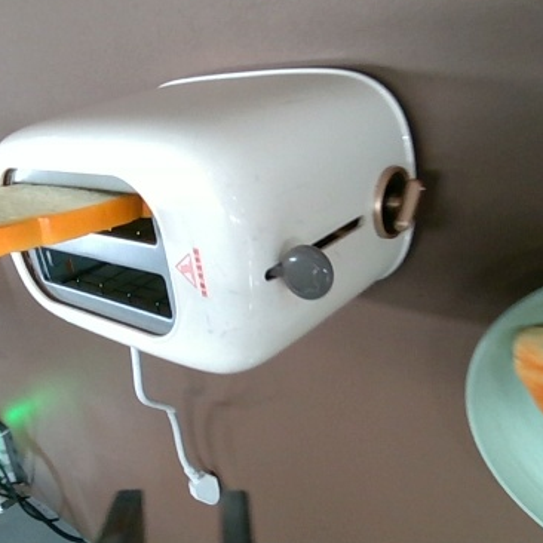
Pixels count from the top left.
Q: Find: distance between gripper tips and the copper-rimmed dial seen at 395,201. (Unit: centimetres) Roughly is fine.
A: 22 cm
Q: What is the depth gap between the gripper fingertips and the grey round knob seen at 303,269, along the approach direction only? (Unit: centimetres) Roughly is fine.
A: 9 cm
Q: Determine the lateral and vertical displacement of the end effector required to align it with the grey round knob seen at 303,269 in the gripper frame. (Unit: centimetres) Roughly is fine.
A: 4 cm to the right and 6 cm up
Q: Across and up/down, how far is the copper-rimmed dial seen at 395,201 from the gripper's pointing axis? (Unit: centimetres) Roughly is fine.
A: 10 cm to the right and 9 cm up
